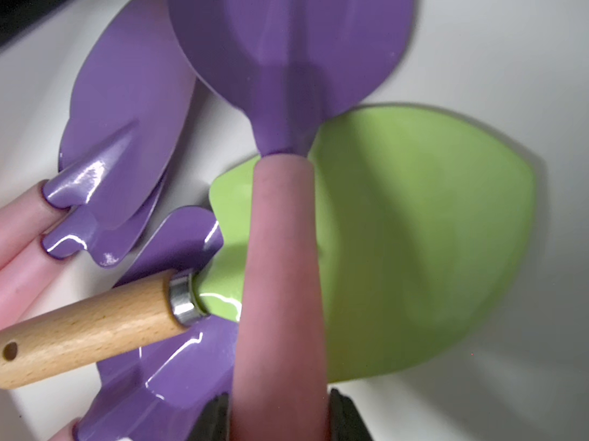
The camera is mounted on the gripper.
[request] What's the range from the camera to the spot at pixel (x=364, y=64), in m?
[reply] 0.11 m
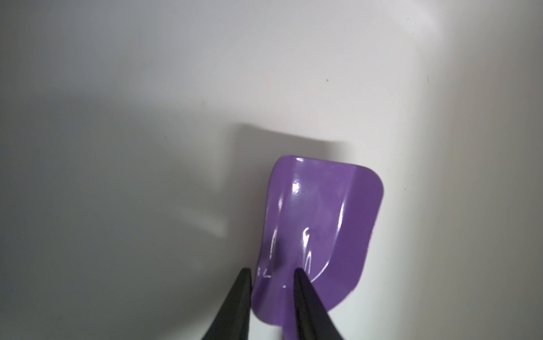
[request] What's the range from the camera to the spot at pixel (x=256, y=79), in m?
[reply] 0.10 m
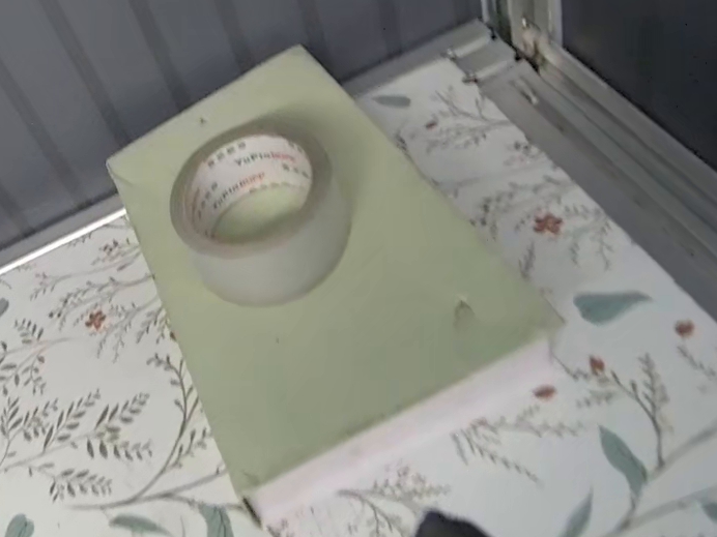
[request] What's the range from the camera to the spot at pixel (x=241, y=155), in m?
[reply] 0.44 m
